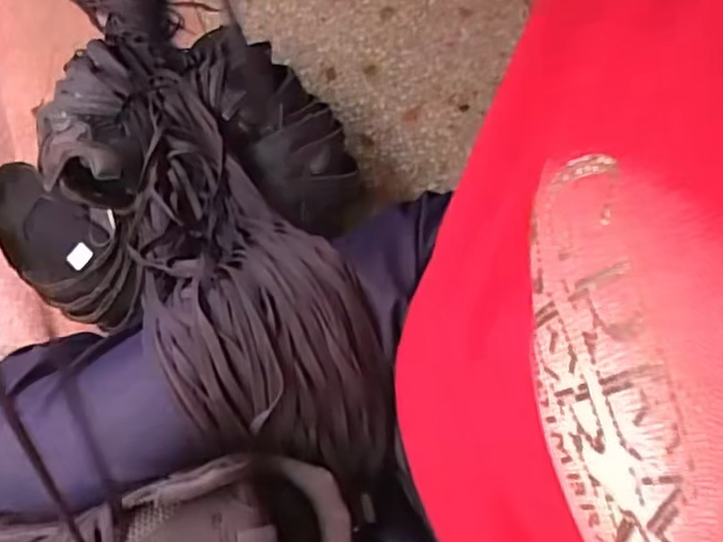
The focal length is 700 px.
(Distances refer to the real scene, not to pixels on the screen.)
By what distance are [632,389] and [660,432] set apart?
0.01 meters

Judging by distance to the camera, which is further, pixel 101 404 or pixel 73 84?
pixel 73 84

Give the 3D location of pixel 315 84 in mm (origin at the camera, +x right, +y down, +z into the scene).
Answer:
(-78, -302, 1092)

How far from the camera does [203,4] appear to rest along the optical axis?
1093mm

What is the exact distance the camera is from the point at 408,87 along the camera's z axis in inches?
44.26

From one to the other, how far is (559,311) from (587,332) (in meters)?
0.01

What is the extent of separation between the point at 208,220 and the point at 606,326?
546 millimetres

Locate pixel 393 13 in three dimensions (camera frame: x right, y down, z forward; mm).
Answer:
(49, -442, 1161)

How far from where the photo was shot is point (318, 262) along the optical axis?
0.46 m

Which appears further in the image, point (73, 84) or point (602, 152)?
point (73, 84)

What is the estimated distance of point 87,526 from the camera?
405 mm

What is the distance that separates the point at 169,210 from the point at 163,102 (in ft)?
0.54

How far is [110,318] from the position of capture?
80.7 centimetres

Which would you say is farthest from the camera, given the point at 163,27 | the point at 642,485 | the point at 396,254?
the point at 163,27

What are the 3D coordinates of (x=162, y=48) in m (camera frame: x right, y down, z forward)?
(-0.305, -0.341, 0.990)

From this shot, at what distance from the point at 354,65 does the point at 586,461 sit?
0.96 meters

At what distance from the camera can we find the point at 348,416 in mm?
452

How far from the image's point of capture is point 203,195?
28.60 inches

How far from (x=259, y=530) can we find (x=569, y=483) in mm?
209

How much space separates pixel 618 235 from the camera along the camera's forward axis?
19.5 cm

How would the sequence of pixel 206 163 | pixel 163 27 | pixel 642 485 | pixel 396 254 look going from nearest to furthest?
1. pixel 642 485
2. pixel 396 254
3. pixel 206 163
4. pixel 163 27

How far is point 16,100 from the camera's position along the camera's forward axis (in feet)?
3.21

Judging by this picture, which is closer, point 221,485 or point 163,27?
point 221,485
